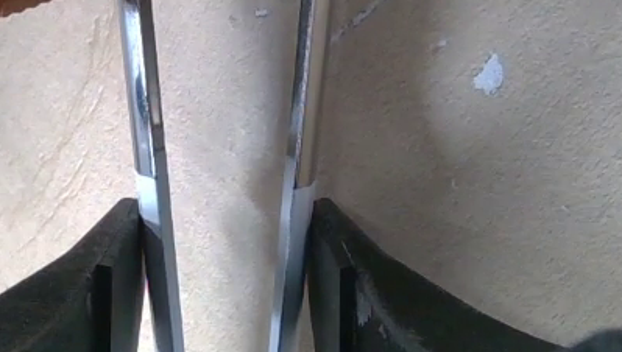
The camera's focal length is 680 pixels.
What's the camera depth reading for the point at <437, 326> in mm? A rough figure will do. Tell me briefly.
That's 82 mm.

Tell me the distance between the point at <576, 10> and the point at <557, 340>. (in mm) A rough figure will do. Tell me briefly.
61 mm

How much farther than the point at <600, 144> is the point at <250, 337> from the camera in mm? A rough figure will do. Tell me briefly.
It's 49 mm deeper.

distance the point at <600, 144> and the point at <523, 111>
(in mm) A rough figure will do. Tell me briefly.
roughly 14 mm

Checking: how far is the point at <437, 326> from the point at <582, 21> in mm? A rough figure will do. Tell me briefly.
67 mm or so.

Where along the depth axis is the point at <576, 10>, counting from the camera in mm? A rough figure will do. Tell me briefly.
Maybe 121 mm.

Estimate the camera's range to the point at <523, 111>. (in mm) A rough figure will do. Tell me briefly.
The camera is 129 mm from the point at <523, 111>.

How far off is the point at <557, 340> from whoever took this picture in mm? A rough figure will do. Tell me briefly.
The camera is 134 mm from the point at <557, 340>.

